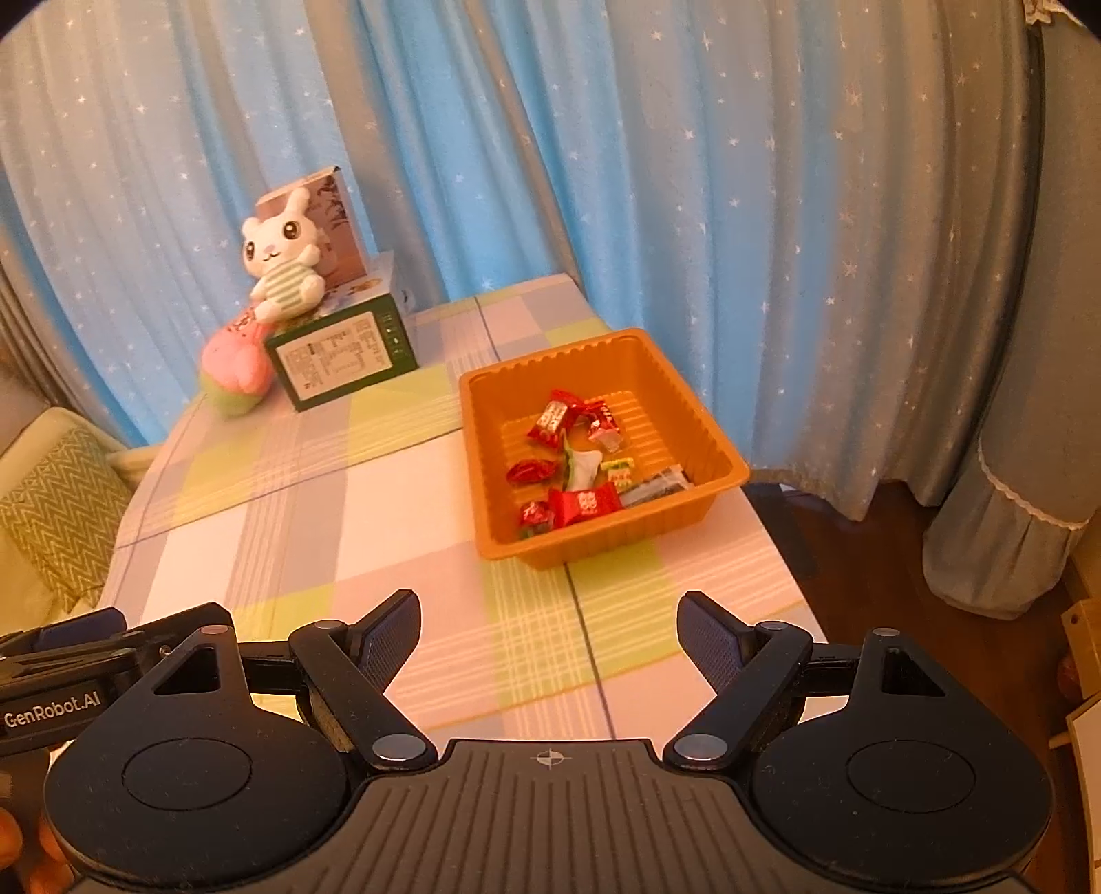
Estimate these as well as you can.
Query: Tell me how far it is between the orange tray at (667, 426) and the green box at (353, 342).
Result: around 45.0 cm
Query: Any idea how wide the orange tray at (667, 426) is?
Result: around 21.4 cm
Query: How far away does the orange tray at (667, 426) sit from the point where this was shot?
Result: around 50.7 cm
Query: What depth does the camera see the green box at (353, 342) at?
Result: around 67.6 cm
